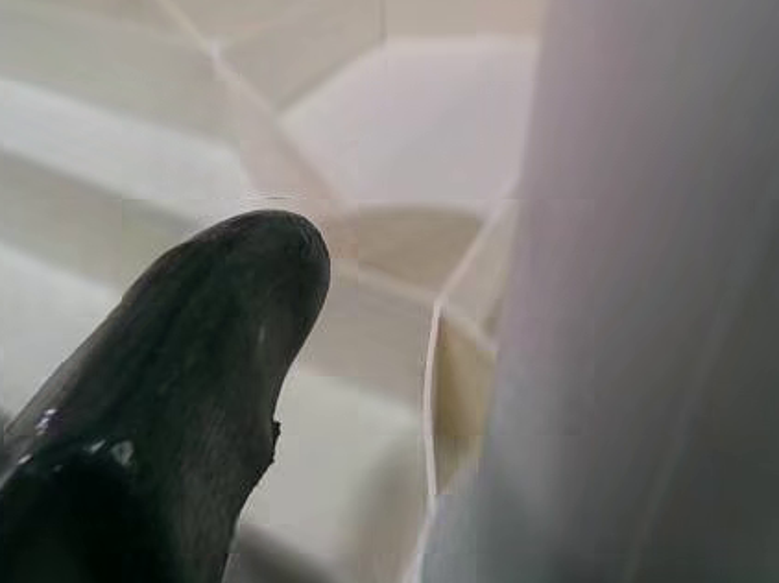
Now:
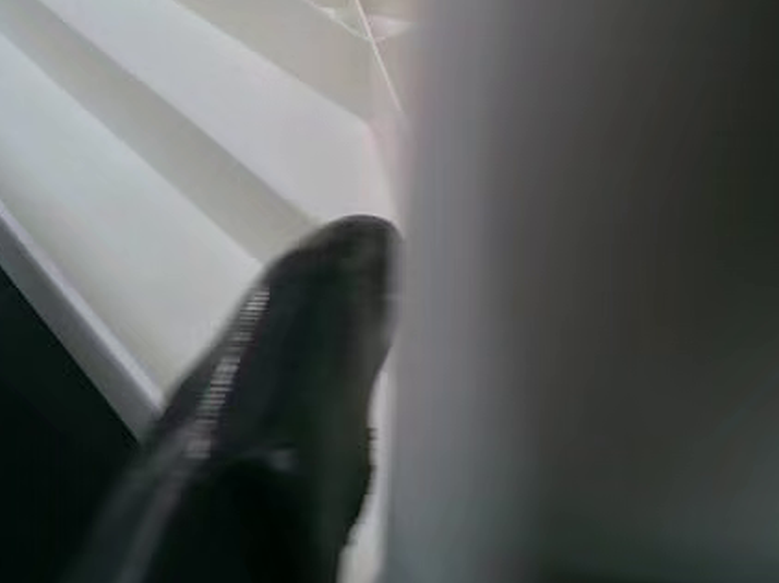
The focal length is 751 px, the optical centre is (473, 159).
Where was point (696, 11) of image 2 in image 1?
out of view
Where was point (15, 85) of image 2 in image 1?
out of view
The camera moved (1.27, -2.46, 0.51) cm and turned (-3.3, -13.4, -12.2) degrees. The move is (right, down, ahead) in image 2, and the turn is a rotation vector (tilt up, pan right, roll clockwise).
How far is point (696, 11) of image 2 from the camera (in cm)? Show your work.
Same point in image 1: out of view, so can't triangulate
Depth by eye ~ 4.3 cm
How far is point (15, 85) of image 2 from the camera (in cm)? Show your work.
Same point in image 1: out of view, so can't triangulate
Depth by eye ~ 20.5 cm
